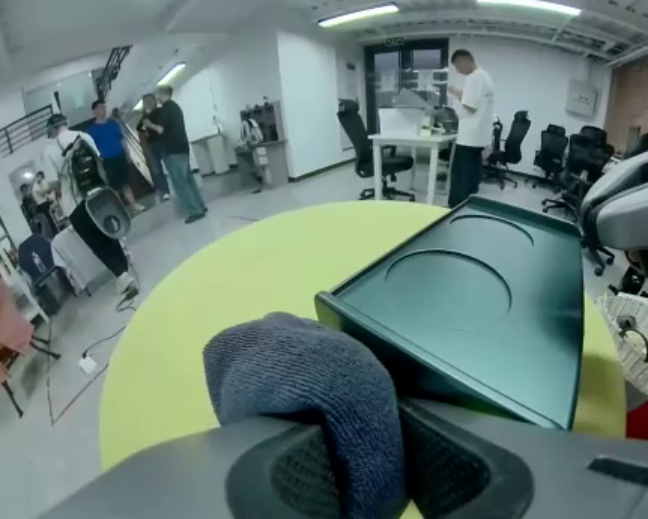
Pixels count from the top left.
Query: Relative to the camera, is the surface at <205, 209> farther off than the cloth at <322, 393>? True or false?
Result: True.
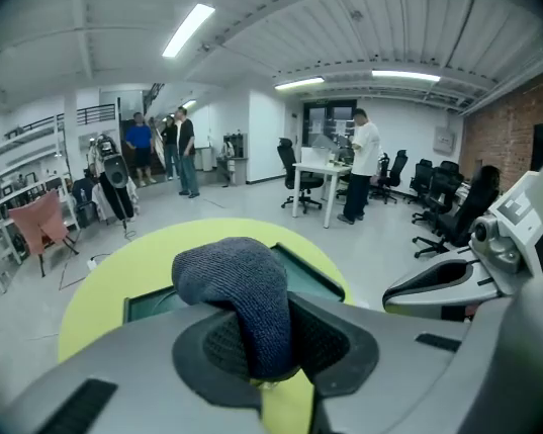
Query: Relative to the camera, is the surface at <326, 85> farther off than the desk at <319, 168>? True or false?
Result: True.
